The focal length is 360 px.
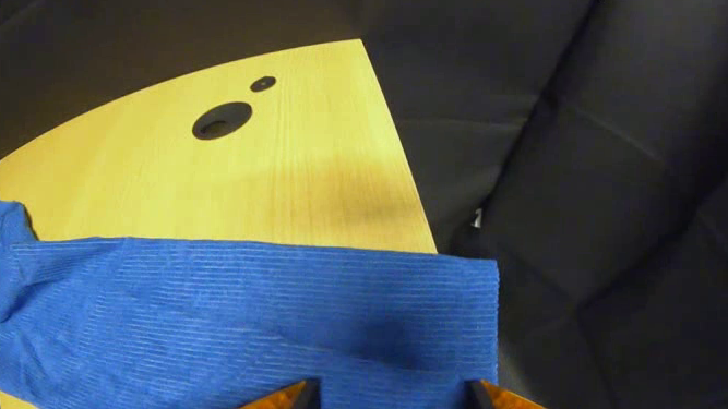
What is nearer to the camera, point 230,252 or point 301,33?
point 230,252

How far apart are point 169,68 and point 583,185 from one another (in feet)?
1.864

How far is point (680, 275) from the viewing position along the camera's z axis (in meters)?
0.286

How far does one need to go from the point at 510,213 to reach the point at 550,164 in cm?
13.1

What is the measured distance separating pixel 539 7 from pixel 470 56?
12.4cm

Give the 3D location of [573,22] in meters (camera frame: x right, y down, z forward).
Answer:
(0.259, -0.284, 0.336)

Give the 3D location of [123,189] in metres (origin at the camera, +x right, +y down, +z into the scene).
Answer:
(-0.199, -0.022, 0.242)

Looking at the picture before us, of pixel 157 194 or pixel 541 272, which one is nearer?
pixel 157 194

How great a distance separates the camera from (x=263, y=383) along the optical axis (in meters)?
0.132

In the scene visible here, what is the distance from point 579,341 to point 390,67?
1.786ft

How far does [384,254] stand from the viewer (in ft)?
0.560

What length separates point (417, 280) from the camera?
0.162 meters

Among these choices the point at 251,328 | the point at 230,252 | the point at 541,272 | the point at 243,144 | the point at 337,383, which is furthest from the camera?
the point at 541,272

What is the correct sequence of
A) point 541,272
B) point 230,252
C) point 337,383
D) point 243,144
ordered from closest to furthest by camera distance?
point 337,383, point 230,252, point 243,144, point 541,272

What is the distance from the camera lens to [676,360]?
267 mm

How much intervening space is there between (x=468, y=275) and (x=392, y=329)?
4.9 cm

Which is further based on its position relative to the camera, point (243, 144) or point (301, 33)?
point (301, 33)

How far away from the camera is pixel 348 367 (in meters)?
0.136

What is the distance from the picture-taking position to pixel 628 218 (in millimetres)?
362

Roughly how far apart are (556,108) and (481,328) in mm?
417

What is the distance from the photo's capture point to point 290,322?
154 millimetres

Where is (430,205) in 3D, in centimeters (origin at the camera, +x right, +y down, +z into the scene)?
(12.4, 0.1, 64.5)

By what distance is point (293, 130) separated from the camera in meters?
0.261
